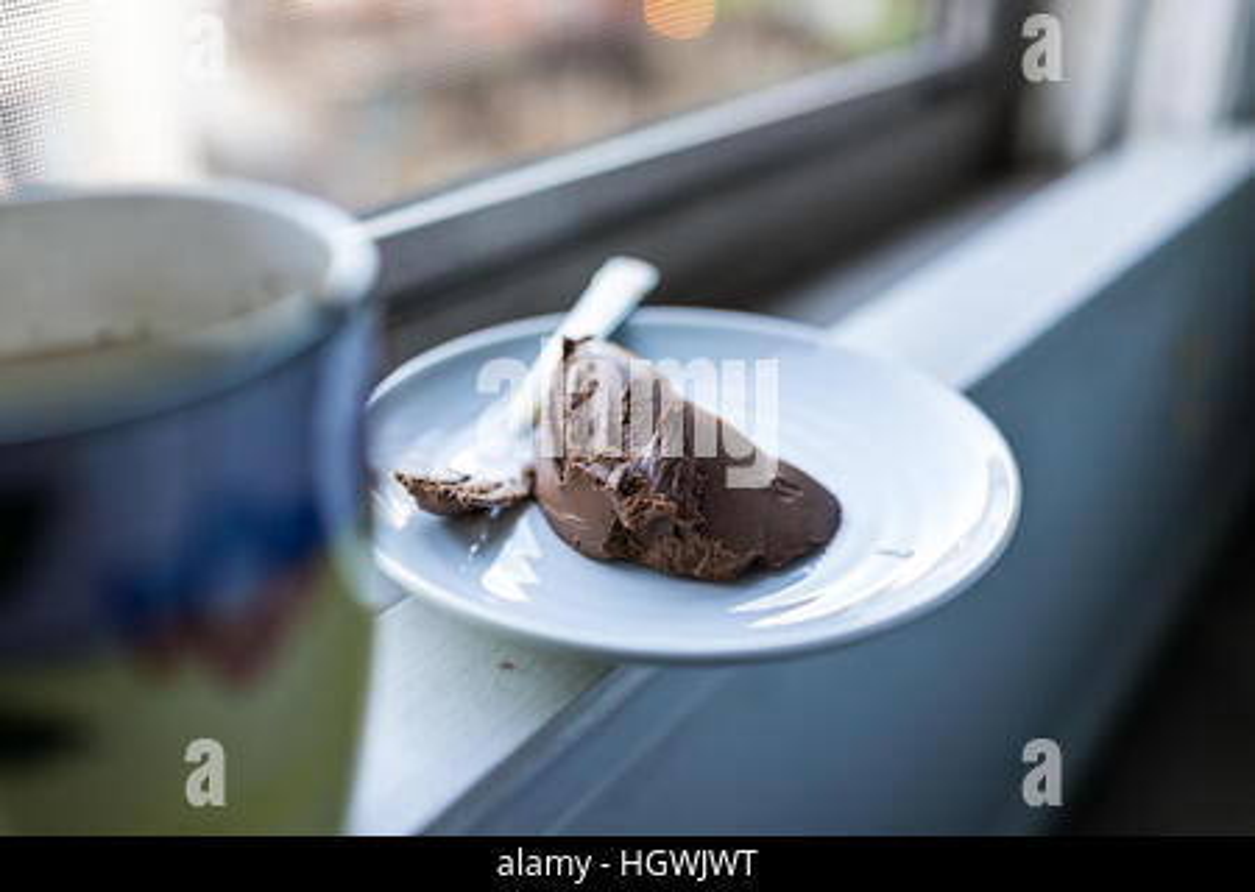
Input: Tell me if the white utensil handle would slide into a 3 centimetres opening without touching the sides.
(1) Yes
(2) No
Output: (1) Yes
Input: Need to know how long the chocolate frosting at pixel <665, 475> is before moving on.
(1) 2.3 centimetres
(2) 4.1 centimetres
(3) 7.3 centimetres
Output: (3) 7.3 centimetres
Input: So how long's the plate rim at pixel <718, 648>?
(1) 14.3 centimetres
(2) 30.0 centimetres
Output: (1) 14.3 centimetres
Input: which one is more distant the chocolate frosting at pixel <665, 475> or the white utensil handle
(1) the white utensil handle
(2) the chocolate frosting
Output: (1) the white utensil handle
Input: Quick question, how long is the white plate?
(1) 28.6 centimetres
(2) 15.6 centimetres
Output: (2) 15.6 centimetres
